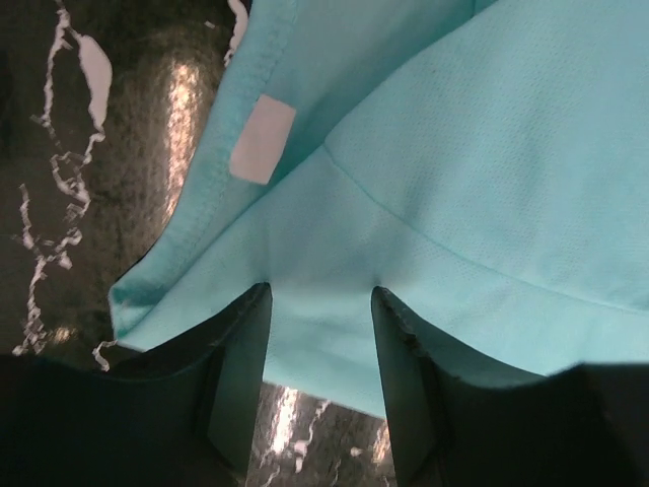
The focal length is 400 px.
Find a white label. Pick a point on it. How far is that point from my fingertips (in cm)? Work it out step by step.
Where the fingertips would meet: at (320, 298), depth ≈ 14.9 cm
White label: at (262, 139), depth ≈ 13.3 cm
Ahead = object depth - fingertip depth = 13.3 - 14.9 = -1.6 cm
Right of the fingertips ≈ -2.0 cm
Down from the fingertips ≈ -5.6 cm
Straight-line distance = √(ahead² + right² + down²) = √((-1.6)² + (-2.0)² + (-5.6)²) = 6.2 cm
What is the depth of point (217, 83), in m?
0.125
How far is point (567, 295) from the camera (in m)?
0.169
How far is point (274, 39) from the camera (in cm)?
11.8
